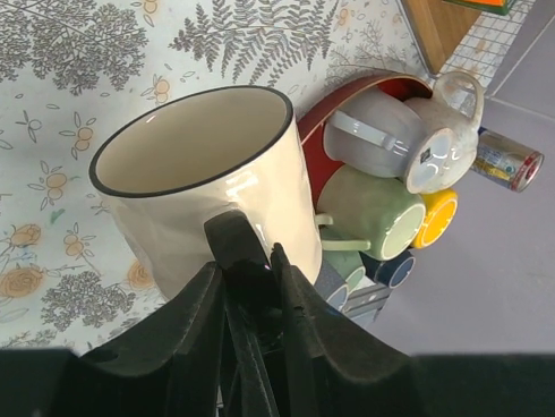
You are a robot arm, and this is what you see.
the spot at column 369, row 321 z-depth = 84.8 centimeters
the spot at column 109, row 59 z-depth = 26.8 centimeters
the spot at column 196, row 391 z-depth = 8.6 centimeters
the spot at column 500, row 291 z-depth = 69.5 centimeters
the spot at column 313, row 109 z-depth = 41.4 centimeters
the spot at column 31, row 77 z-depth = 24.4 centimeters
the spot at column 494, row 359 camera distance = 3.4 centimeters
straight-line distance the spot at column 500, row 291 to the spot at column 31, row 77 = 69.0 centimeters
